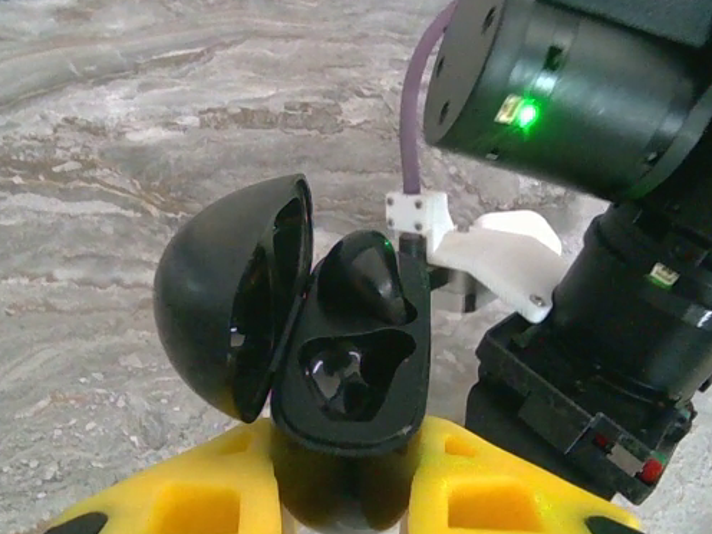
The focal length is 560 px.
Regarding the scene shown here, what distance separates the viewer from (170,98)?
40.2 cm

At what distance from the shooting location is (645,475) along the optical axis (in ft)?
0.567

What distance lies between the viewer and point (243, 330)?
0.069 meters

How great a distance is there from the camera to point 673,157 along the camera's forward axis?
0.470 feet

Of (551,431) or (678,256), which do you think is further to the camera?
(551,431)

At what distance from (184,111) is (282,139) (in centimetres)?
7.3

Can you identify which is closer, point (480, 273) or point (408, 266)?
point (408, 266)

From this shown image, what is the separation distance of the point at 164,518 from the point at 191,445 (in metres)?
0.190

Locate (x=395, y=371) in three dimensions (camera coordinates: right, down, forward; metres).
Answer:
(0.005, 0.014, 0.079)

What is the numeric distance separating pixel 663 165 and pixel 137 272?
9.69 inches

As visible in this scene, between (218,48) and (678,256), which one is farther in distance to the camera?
(218,48)

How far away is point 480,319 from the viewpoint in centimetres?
34.6

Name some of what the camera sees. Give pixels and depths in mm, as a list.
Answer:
- black charging case (345, 361): 76 mm
- marble tabletop (42, 116): 350 mm

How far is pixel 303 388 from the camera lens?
71 millimetres

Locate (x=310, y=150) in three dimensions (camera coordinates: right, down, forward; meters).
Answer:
(-0.033, -0.086, 0.410)

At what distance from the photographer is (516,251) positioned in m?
0.205

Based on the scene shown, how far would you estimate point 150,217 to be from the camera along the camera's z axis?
32.1 centimetres

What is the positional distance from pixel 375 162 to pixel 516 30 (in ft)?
0.969
